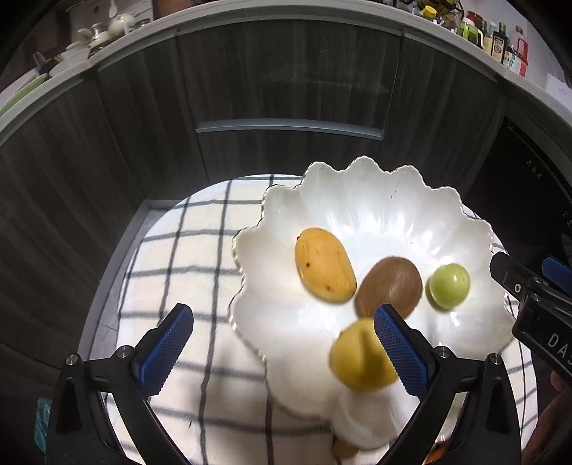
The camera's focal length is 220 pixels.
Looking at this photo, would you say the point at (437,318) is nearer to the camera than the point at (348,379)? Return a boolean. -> False
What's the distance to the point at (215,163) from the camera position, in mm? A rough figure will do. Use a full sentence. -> The camera sees the point at (215,163) at a depth of 717 millimetres.
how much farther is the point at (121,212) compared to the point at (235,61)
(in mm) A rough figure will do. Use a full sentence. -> The distance from the camera to the point at (121,212) exceeds that to the point at (235,61) by 324 millimetres.
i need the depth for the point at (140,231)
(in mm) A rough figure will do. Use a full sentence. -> The point at (140,231) appears at a camera distance of 885 millimetres.
